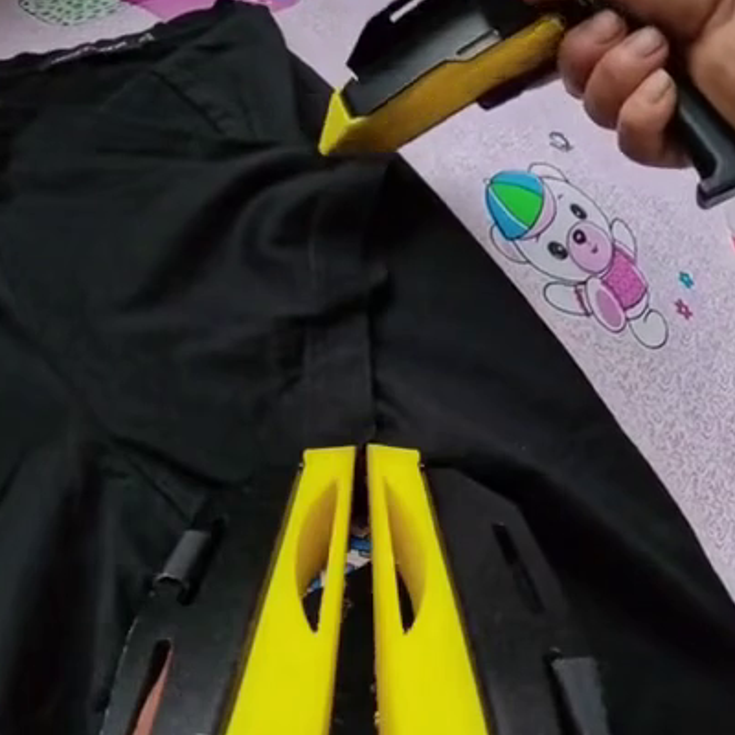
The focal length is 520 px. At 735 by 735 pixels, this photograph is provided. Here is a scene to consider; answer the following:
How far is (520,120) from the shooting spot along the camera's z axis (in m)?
0.378

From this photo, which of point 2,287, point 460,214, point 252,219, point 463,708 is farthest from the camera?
point 460,214

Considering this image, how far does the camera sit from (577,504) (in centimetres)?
19.8

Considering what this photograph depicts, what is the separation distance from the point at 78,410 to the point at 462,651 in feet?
0.555

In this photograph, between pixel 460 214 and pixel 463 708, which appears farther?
pixel 460 214

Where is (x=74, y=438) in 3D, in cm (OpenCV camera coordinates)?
(-11.0, 2.3, 17.4)

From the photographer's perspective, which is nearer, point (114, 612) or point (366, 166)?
point (114, 612)

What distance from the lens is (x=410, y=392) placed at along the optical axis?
214 millimetres

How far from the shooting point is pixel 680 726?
184 millimetres

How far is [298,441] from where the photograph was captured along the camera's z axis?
19.6 centimetres

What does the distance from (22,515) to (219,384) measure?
91 millimetres

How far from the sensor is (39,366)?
7.14 inches

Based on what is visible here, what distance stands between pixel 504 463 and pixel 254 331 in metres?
0.115

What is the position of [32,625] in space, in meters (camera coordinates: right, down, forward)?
(-0.115, 0.084, 0.138)

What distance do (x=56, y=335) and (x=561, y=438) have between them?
0.750 feet

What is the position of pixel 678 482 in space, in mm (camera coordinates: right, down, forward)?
(177, 58, 257)

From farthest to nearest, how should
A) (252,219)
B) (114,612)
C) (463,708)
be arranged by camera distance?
(252,219) → (114,612) → (463,708)

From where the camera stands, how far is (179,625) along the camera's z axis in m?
0.071

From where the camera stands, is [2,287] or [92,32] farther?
[92,32]

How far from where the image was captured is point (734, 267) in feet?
1.263

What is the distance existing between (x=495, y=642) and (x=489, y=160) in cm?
32.9

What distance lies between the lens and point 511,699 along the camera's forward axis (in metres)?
0.062

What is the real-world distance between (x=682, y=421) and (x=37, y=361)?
0.337 metres
